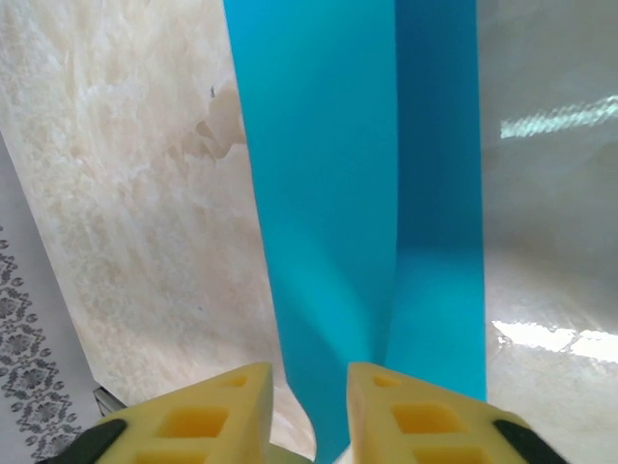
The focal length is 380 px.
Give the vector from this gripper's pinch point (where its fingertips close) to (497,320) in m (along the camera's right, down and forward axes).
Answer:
(0.056, -0.010, 0.019)

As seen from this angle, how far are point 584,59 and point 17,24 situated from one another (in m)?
0.422

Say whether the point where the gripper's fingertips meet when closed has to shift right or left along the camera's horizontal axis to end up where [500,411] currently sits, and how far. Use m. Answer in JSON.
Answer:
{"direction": "right", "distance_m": 0.033}

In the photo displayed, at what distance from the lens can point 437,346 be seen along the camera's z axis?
12.7cm

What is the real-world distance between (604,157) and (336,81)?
7.8 cm

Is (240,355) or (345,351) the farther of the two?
(240,355)

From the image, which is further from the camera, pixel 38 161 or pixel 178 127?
pixel 38 161

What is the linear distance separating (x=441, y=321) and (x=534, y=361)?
2.8 centimetres

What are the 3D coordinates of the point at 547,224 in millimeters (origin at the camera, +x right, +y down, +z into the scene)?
(61, -3, 96)

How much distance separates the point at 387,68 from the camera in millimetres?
112

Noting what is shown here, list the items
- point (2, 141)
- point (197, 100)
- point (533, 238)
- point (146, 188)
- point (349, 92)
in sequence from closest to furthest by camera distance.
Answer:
1. point (533, 238)
2. point (349, 92)
3. point (197, 100)
4. point (146, 188)
5. point (2, 141)

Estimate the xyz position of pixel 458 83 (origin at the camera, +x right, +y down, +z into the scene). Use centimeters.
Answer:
(3.9, -4.0, 10.0)

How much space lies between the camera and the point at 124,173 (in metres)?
0.268

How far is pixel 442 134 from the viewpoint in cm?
10.6

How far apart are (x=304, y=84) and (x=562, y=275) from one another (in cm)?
10.0

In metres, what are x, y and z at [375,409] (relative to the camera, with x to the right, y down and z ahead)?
(0.012, 0.031, 0.067)

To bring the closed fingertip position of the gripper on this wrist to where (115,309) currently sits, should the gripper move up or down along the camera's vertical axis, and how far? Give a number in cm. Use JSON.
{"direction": "down", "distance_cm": 4.0}

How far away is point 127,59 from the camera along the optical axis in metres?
0.217

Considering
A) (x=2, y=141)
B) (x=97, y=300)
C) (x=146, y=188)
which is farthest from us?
(x=2, y=141)

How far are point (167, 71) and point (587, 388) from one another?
0.701 feet

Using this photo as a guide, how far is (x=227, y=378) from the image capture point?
8.1 cm

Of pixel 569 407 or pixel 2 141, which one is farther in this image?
pixel 2 141

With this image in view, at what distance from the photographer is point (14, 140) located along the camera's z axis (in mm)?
473

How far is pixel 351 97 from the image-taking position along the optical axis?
123 mm

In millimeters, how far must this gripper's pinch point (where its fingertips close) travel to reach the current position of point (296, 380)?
107

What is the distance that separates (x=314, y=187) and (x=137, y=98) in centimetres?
14.3

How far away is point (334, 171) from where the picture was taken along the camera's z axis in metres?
0.137
